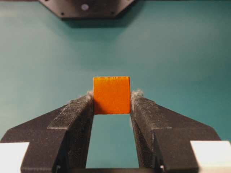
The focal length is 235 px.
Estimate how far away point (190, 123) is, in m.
0.096
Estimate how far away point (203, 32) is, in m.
0.378
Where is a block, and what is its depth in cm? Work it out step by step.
Pixel: (111, 94)
Endpoints: (111, 76), (112, 114)
Span in pixels = √((112 - 111)² + (114 - 76)²) = 38 px
Physical span ≈ 2.5 cm
Distance = focal length · physical span / span in pixels = 235 · 2.5 / 38 = 15.5 cm
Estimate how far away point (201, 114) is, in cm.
32.3
